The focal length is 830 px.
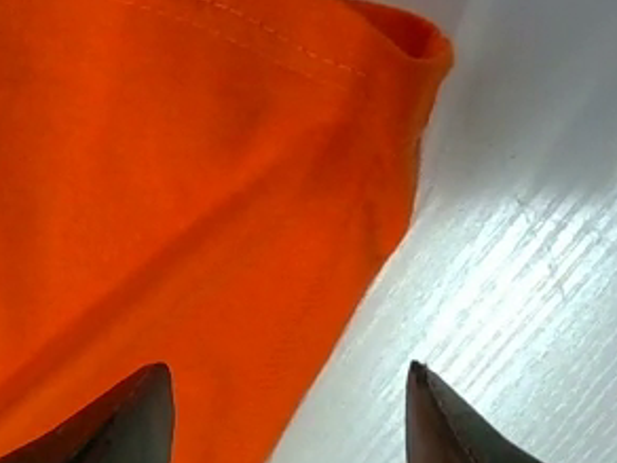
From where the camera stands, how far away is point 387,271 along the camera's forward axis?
187mm

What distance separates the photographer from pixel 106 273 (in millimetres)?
206

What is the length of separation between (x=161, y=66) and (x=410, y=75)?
0.053 metres

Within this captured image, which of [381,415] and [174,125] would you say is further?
[381,415]

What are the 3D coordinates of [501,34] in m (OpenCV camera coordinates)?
(0.036, -0.036, 0.156)

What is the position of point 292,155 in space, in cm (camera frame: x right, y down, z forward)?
(-0.3, -1.6, 17.9)

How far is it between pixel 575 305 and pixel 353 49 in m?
0.073

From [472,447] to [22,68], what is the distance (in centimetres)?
13.3

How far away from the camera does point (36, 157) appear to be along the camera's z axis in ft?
0.637

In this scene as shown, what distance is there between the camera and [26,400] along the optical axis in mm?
233

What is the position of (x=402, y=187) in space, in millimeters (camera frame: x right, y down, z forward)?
(20, -9, 173)

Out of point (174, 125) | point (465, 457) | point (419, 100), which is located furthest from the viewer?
point (174, 125)

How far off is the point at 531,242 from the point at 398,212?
0.029m

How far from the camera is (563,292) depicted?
0.584ft

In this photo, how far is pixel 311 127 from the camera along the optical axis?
17.5 cm

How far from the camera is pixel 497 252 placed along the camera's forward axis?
0.583 feet

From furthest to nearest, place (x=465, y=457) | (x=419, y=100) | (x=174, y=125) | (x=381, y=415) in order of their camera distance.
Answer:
1. (x=381, y=415)
2. (x=174, y=125)
3. (x=419, y=100)
4. (x=465, y=457)

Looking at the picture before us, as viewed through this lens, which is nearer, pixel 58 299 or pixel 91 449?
pixel 91 449

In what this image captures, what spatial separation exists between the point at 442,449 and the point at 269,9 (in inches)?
3.74

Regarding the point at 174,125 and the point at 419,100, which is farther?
the point at 174,125

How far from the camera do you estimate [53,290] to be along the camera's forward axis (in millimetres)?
212

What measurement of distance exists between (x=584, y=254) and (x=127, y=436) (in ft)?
0.341

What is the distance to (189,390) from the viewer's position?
0.712 feet
